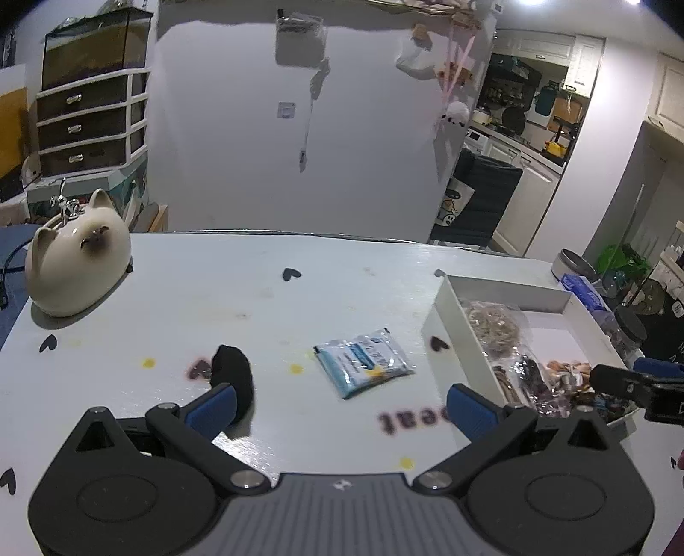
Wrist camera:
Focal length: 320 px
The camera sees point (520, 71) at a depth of 1.84m.
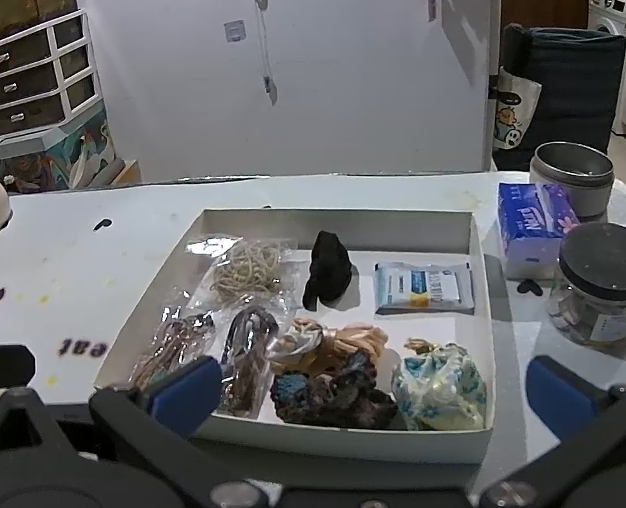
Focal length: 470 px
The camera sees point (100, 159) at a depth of 1.34m.
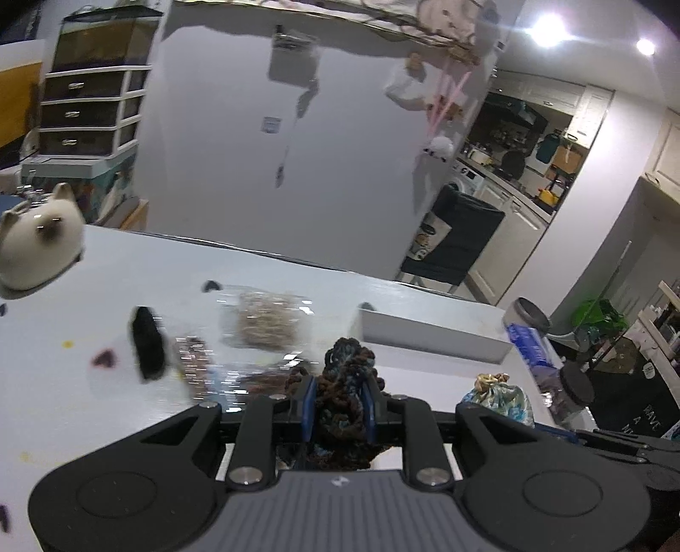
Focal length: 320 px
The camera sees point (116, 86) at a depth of 0.54m.
